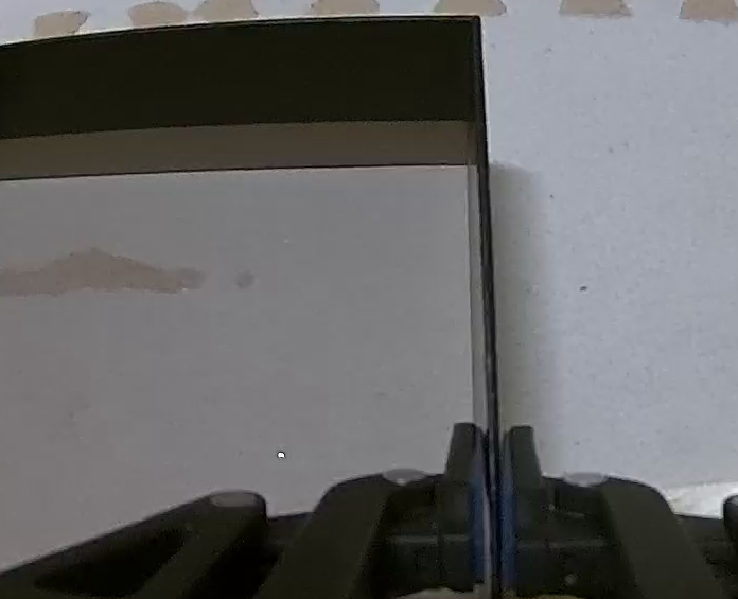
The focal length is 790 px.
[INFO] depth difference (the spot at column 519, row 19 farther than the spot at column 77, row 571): 19.9 centimeters
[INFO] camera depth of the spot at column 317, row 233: 24.5 centimeters
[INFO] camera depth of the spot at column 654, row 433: 21.3 centimeters
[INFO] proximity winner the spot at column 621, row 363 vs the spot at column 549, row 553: The spot at column 549, row 553
